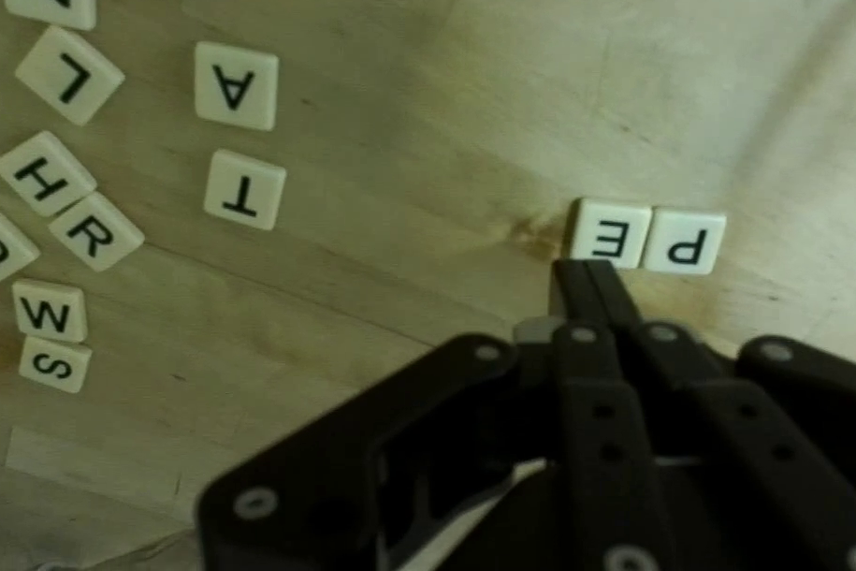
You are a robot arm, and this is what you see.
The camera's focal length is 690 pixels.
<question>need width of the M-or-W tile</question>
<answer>2.0 cm</answer>
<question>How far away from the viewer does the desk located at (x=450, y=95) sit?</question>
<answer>16.8 cm</answer>
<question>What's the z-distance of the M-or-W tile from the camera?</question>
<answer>20.3 cm</answer>
